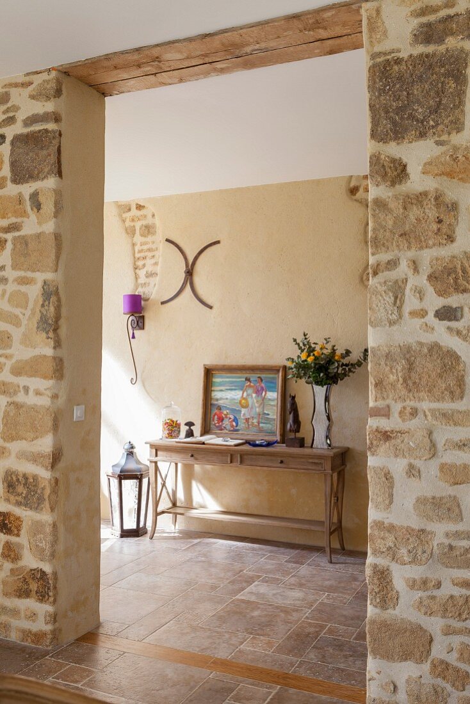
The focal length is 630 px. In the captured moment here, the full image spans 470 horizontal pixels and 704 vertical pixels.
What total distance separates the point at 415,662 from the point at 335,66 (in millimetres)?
2667

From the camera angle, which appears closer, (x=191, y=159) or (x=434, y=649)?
(x=434, y=649)

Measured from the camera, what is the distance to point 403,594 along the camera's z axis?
2.30 metres

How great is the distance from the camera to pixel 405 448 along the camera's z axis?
7.62 feet

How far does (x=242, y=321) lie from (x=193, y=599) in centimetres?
233

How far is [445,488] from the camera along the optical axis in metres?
2.26

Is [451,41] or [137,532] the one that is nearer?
[451,41]

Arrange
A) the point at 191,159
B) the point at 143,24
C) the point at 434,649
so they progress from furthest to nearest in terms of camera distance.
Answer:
the point at 191,159
the point at 143,24
the point at 434,649

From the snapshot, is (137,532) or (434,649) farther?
(137,532)

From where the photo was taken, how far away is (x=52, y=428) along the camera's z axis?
3.11 m

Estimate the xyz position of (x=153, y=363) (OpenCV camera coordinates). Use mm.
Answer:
(-734, 107, 5707)

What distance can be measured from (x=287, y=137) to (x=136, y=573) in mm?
3083

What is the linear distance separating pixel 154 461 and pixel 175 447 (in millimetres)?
246

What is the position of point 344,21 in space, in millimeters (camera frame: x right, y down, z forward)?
(457, -1383, 2654)

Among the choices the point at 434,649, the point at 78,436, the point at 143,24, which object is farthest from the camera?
the point at 78,436

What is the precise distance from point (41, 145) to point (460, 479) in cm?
250

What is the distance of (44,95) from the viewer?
10.4 ft

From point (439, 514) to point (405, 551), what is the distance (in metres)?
0.19

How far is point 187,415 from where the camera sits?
5539 millimetres

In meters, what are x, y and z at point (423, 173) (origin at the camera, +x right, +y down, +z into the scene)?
(0.70, -0.66, 2.35)

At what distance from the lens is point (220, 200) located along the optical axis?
17.9 ft

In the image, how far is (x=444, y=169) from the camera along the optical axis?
2318 mm

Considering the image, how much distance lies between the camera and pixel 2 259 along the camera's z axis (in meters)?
3.30
